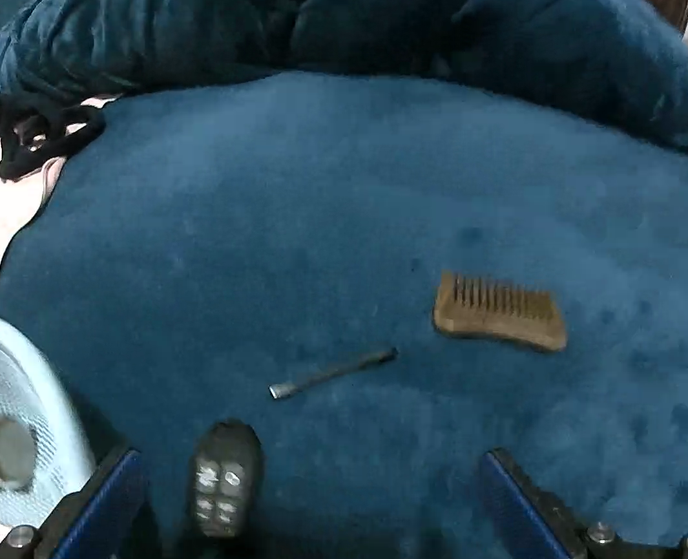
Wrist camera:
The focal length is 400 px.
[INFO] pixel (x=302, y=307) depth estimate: 24.9 cm
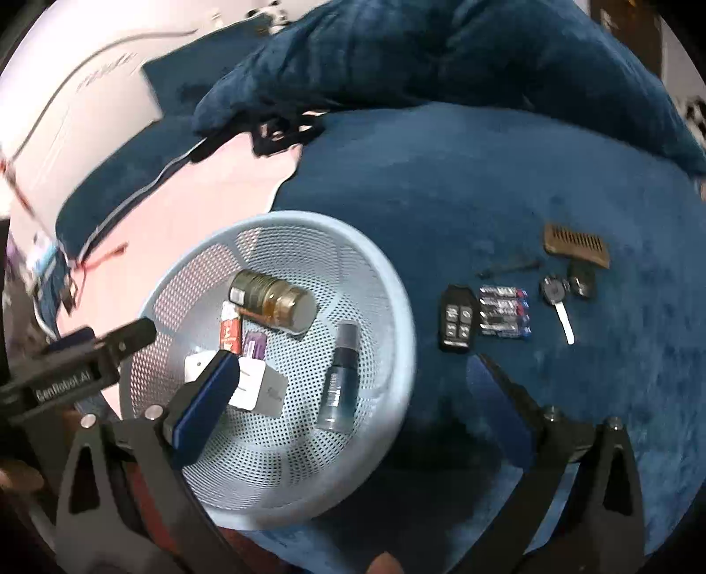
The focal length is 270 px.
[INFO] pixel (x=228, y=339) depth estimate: 24.9 cm
